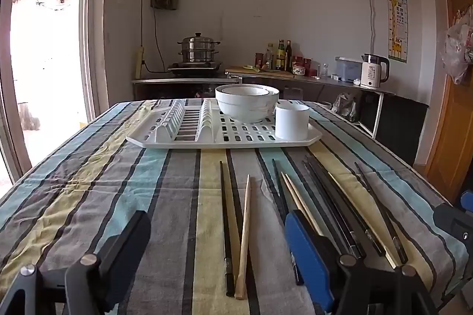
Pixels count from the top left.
Input: Would you mind estimating how wide the white cylindrical cup at <291, 116> is?
Output: 0.064m.
Input: Kindly provide the distance between the striped cloth at <77, 198> and the white cylindrical cup at <291, 116>.
Output: 0.383m.
Input: Tell me how far it is between the black chopstick at <387, 215> and the white drying rack at <181, 126>.
Output: 0.444m.
